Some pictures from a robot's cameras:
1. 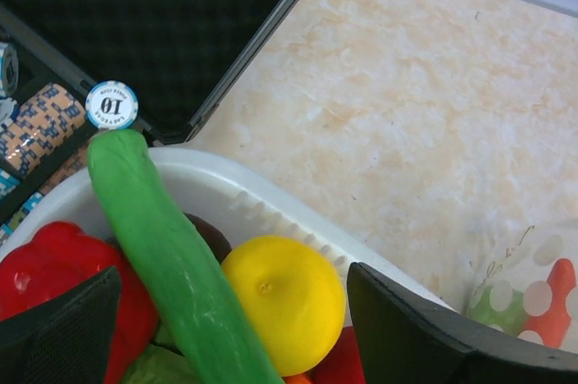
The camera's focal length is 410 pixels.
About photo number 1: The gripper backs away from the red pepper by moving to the right.
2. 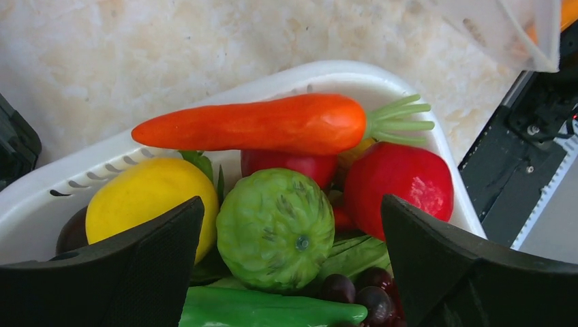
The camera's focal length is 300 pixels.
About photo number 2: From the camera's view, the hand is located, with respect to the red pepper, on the left.
